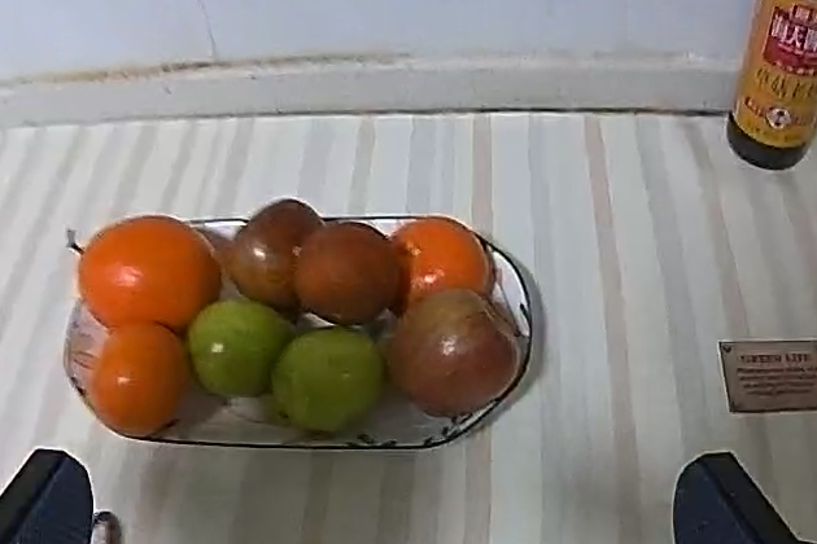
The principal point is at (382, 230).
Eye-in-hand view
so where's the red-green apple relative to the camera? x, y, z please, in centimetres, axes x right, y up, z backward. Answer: [3.6, -5.4, -38.4]
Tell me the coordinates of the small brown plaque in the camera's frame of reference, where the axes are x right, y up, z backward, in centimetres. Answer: [23.9, -8.0, -43.1]
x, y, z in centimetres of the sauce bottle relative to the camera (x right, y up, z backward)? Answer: [25.6, 14.2, -43.3]
